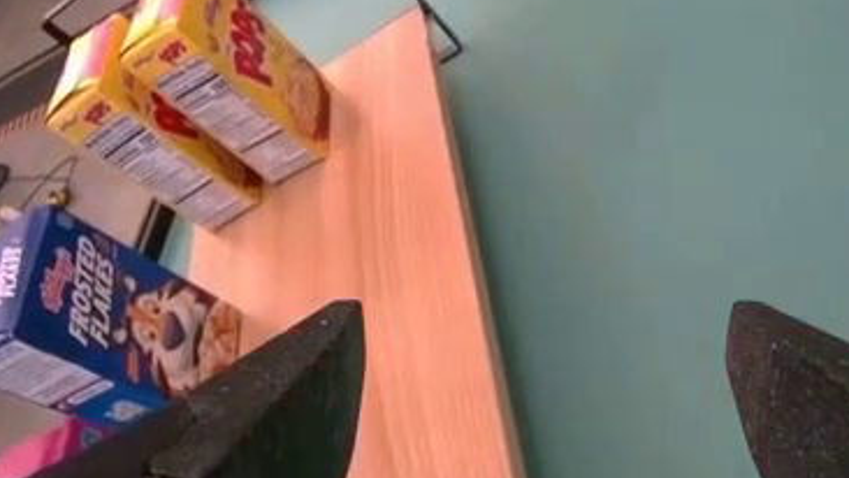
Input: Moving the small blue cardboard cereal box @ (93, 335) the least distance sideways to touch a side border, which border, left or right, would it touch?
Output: Left
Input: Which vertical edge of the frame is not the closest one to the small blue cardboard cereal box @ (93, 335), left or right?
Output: Right
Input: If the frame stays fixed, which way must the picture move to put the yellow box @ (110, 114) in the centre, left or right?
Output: Right
